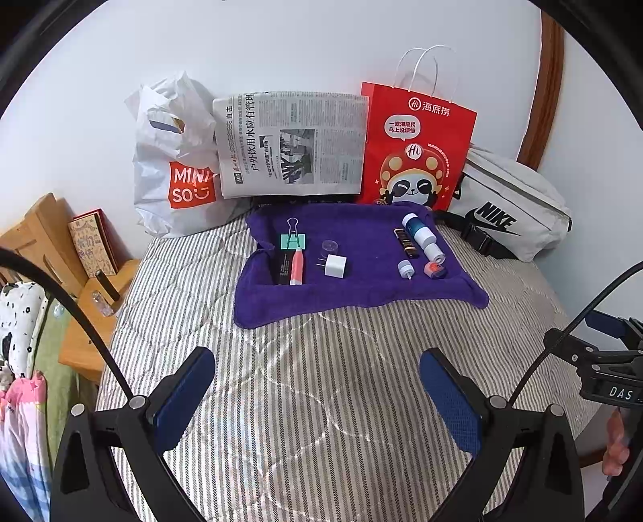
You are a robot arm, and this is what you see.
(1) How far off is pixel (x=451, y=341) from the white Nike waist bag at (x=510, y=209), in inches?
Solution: 13.5 inches
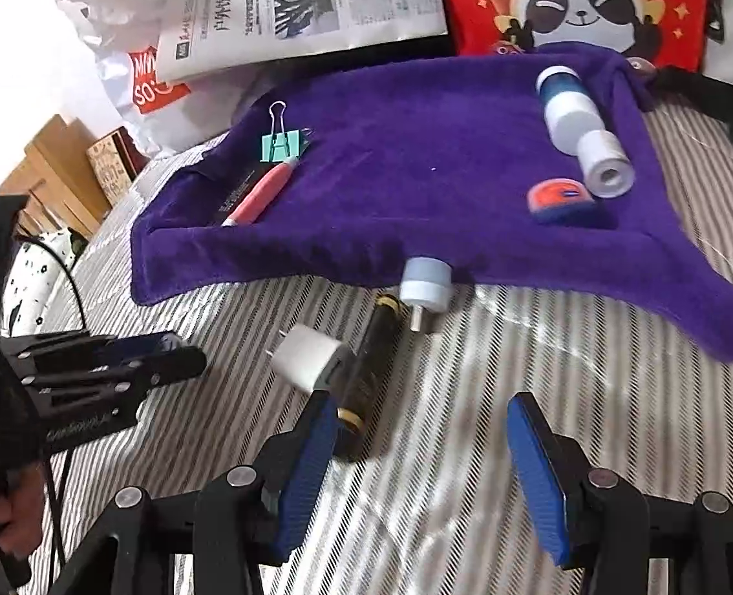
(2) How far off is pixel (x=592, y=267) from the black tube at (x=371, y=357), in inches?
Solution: 4.1 inches
